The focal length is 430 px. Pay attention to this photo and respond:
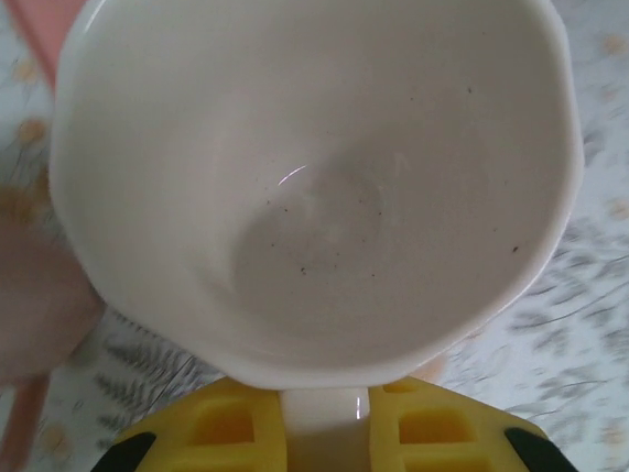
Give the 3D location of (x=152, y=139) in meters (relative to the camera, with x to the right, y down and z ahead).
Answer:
(-0.034, -0.021, 0.091)

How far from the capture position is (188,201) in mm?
105

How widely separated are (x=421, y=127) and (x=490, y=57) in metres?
0.031

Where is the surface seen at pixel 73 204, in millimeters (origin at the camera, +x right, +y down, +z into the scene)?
(-38, -5, 68)

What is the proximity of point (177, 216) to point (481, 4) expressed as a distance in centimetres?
7.6

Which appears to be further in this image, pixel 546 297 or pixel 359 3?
pixel 546 297

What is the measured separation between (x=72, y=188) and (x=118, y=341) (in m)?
0.196

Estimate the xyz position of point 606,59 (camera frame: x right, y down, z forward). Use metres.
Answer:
(0.196, -0.118, 0.279)

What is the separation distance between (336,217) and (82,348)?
0.601 ft

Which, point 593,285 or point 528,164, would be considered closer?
point 528,164

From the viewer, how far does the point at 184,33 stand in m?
0.087

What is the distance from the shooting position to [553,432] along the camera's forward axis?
0.229m

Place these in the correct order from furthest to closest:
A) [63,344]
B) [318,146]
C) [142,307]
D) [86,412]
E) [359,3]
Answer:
[86,412] > [63,344] > [318,146] > [359,3] > [142,307]

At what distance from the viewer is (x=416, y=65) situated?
9.7 cm

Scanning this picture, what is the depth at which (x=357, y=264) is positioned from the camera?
131mm

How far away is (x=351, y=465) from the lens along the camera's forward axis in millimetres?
68

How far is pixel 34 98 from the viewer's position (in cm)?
27.2

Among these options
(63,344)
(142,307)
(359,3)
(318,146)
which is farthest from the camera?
(63,344)

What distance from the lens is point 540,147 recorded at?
71mm

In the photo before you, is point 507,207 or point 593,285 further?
point 593,285

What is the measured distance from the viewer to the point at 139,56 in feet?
0.267

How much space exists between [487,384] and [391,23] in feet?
0.678
